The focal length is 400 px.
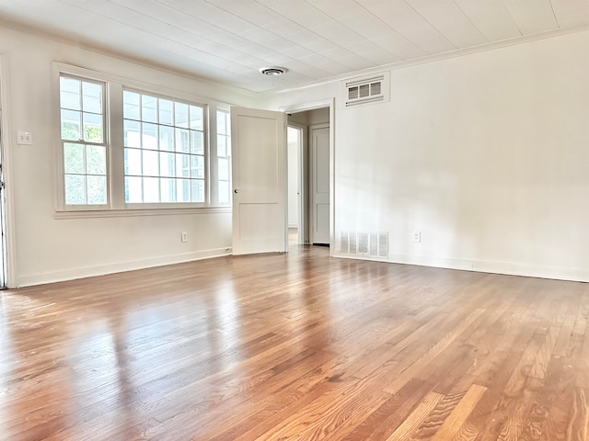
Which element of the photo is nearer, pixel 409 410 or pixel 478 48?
pixel 409 410

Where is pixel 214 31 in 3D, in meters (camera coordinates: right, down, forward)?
(-0.76, -1.80, 3.79)

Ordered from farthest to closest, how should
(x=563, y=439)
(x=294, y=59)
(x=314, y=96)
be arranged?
1. (x=314, y=96)
2. (x=294, y=59)
3. (x=563, y=439)

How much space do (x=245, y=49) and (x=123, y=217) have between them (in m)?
2.31

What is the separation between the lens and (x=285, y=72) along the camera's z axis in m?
5.08

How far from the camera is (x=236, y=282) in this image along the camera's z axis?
3.86 m

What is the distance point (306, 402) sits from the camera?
1571 mm

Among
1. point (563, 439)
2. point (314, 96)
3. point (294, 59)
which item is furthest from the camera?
point (314, 96)

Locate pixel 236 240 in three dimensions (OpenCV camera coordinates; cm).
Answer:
(-81, 28, 558)

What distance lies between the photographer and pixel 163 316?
109 inches

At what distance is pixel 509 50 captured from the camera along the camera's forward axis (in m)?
4.11

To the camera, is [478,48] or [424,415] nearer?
[424,415]

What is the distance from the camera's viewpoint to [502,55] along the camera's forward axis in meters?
4.16

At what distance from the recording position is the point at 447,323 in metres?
2.54

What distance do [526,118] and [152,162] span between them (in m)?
4.19

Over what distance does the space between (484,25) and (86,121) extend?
161 inches

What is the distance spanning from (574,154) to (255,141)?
3802mm

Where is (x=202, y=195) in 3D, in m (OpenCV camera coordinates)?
(-1.27, -0.35, 5.46)

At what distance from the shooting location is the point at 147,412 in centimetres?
150

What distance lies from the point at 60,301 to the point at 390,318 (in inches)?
101

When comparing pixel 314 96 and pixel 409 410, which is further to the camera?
pixel 314 96

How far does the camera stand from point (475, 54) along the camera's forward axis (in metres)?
4.31

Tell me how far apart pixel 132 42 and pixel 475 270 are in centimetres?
436
